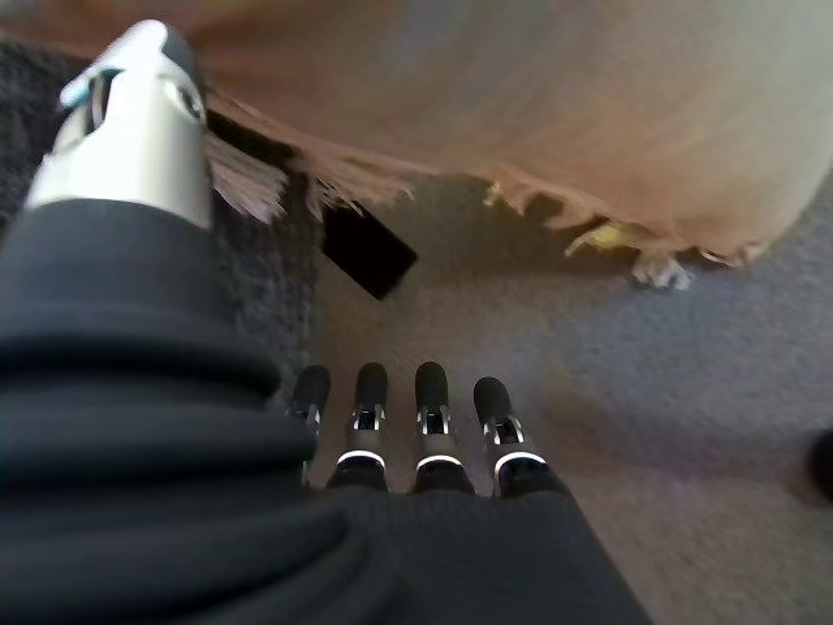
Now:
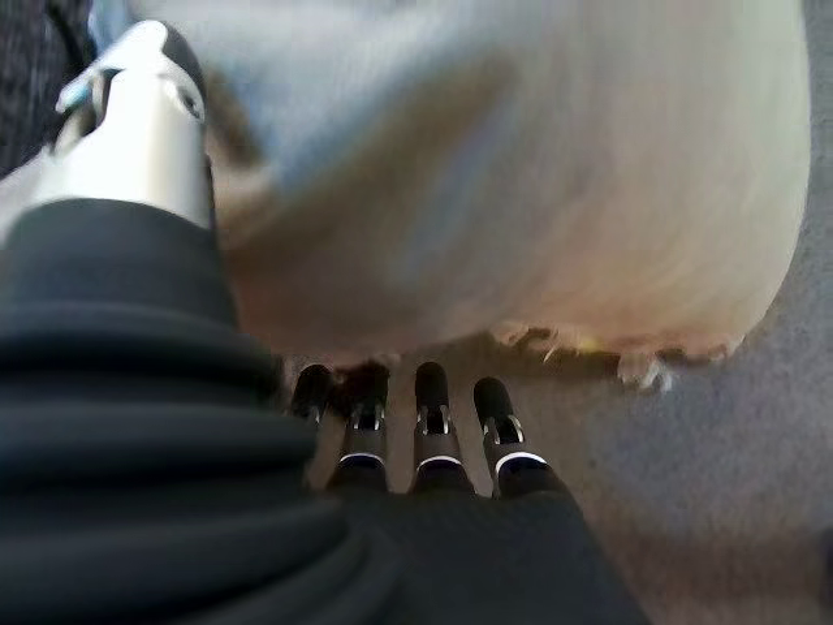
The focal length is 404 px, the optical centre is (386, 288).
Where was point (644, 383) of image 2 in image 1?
[659, 281]
